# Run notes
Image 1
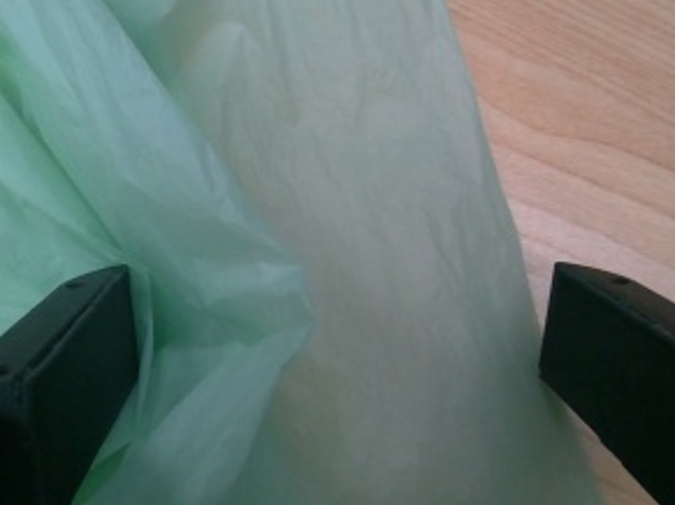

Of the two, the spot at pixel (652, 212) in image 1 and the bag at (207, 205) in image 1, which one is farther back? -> the spot at pixel (652, 212) in image 1
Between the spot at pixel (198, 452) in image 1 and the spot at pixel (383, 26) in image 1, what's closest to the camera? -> the spot at pixel (198, 452) in image 1
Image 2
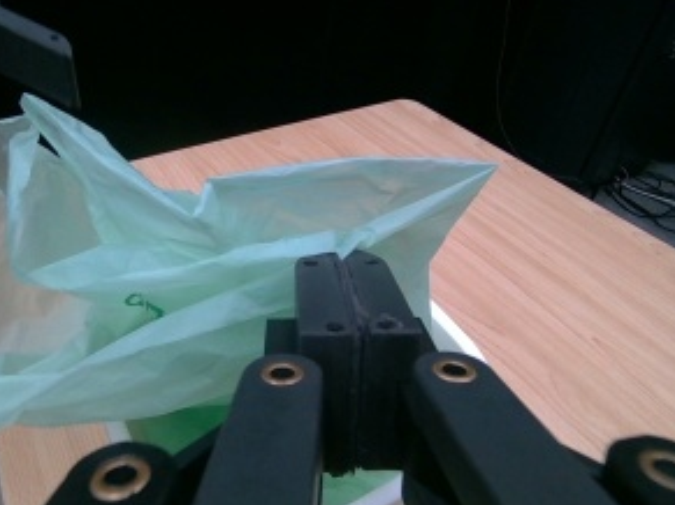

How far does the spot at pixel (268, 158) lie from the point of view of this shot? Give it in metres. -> roughly 0.579 m
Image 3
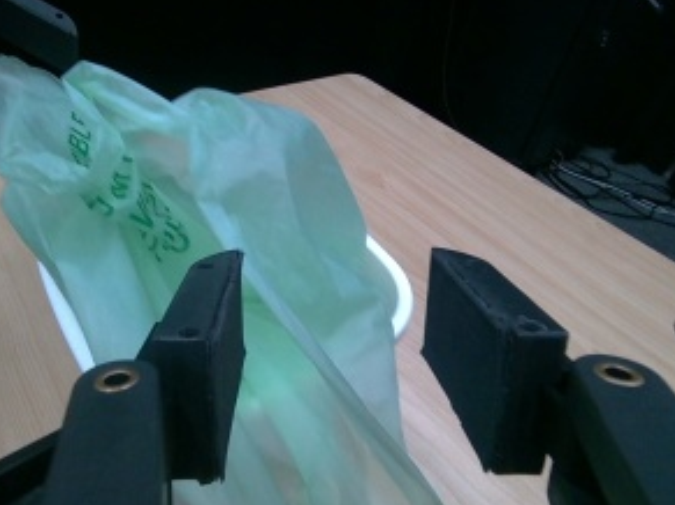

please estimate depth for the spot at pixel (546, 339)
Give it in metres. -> roughly 0.073 m
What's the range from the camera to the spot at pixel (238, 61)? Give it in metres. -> roughly 1.338 m
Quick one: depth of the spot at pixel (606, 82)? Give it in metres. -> roughly 1.748 m
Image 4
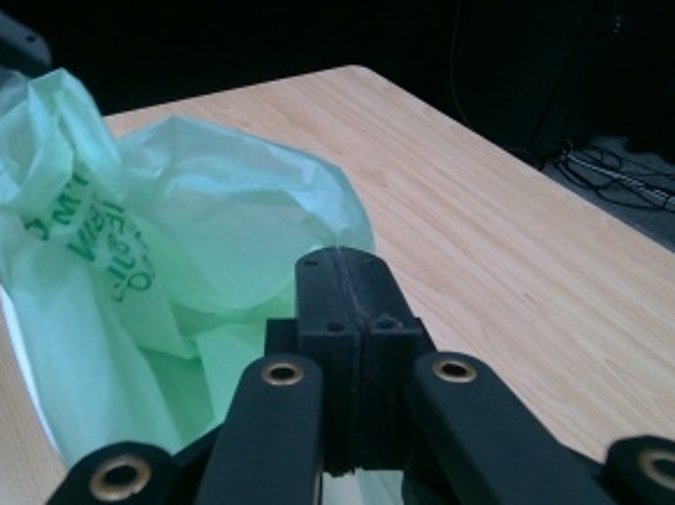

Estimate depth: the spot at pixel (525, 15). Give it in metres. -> roughly 1.476 m
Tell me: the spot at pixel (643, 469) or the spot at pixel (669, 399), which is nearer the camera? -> the spot at pixel (643, 469)
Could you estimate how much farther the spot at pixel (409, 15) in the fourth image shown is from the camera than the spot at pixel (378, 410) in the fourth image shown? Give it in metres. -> roughly 1.401 m
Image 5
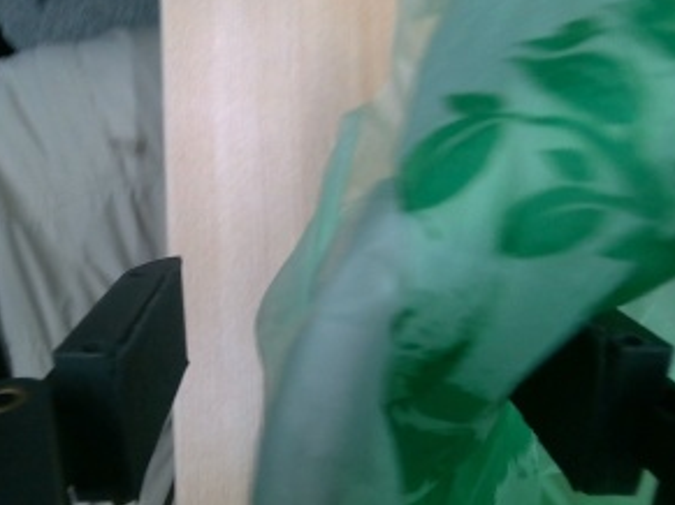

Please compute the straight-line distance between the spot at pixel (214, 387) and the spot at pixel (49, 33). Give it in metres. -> roughly 0.944 m
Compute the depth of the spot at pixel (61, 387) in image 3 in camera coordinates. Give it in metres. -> roughly 0.309 m
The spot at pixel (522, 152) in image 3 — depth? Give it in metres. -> roughly 1.725 m
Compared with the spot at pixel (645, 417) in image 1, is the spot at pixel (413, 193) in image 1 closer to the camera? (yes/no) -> no
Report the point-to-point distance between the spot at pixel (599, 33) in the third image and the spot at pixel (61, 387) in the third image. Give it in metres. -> roughly 1.673 m
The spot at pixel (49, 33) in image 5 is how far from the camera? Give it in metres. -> roughly 0.875 m
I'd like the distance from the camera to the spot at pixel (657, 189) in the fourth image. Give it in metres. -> roughly 1.929 m
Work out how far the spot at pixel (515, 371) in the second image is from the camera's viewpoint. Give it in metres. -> roughly 0.385 m
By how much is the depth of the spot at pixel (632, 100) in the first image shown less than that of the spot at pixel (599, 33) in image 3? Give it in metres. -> 1.379 m
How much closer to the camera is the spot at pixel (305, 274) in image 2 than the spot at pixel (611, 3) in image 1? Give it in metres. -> 0.032 m
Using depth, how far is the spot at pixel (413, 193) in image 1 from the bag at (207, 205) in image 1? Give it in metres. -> roughly 0.039 m
